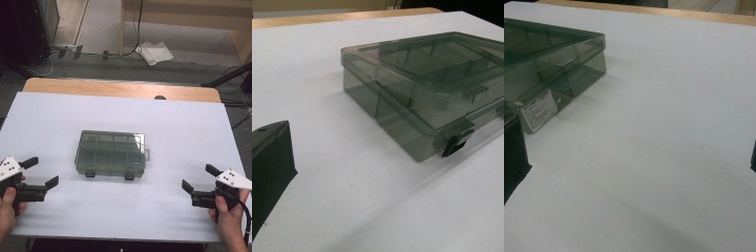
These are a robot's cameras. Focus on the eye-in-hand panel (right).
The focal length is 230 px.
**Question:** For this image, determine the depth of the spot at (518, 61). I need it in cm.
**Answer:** 19.2 centimetres.

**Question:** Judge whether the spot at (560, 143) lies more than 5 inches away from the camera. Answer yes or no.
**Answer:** Yes.

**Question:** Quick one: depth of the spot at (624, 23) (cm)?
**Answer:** 39.6 centimetres.

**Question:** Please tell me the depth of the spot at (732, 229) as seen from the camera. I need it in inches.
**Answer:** 5.2 inches.

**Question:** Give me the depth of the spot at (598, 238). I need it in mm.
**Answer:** 135 millimetres.

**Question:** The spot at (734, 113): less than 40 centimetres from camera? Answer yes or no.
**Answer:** Yes.

